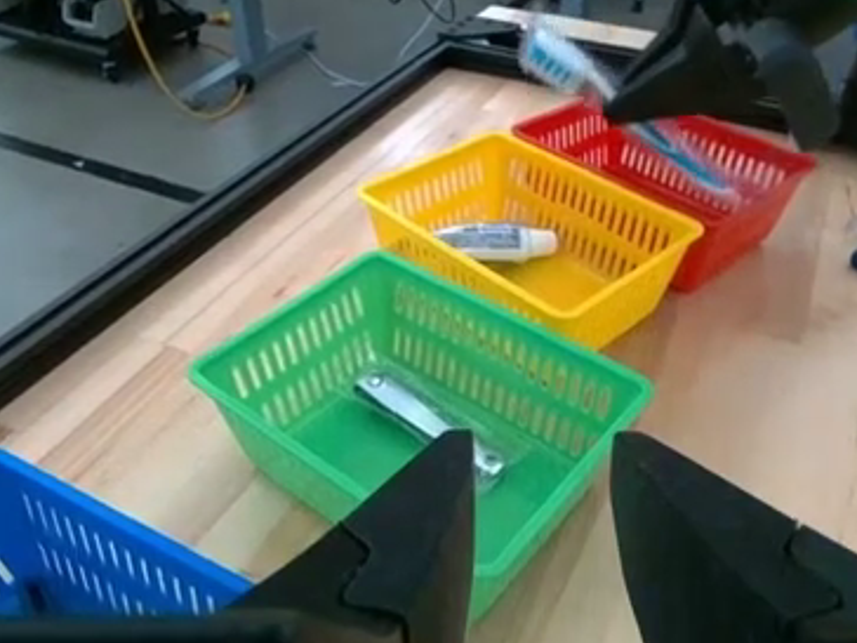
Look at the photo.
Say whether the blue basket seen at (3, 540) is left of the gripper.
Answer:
Yes.
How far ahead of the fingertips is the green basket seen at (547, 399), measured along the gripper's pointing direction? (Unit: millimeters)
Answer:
The axial distance from the jaws to the green basket seen at (547, 399) is 206mm.
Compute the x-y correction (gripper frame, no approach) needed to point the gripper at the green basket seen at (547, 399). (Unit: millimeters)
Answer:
In the gripper frame, pointing the fingers straight at the green basket seen at (547, 399) calls for a shift of 19mm right and 82mm down.
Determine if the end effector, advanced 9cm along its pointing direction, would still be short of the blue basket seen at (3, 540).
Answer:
Yes.
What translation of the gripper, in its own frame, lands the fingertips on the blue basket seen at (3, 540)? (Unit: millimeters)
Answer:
In the end effector's own frame, reaching the blue basket seen at (3, 540) takes a move of 180mm left, 104mm down and 132mm forward.
